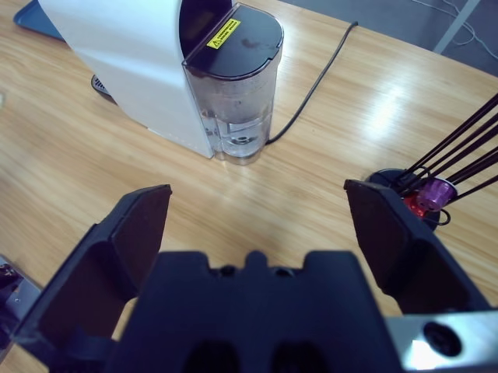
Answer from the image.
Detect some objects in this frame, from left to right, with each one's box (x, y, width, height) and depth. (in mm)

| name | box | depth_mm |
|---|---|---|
| blue tray | [13, 0, 51, 40] | 510 |
| white coffee machine | [40, 0, 243, 164] | 214 |
| purple coffee capsule | [416, 178, 42, 33] | 232 |

